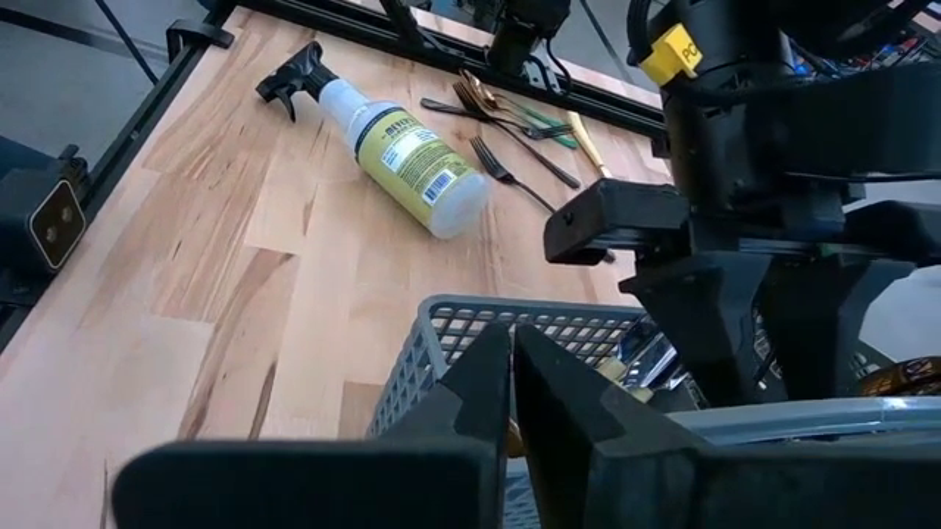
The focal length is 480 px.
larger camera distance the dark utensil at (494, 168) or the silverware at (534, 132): the silverware
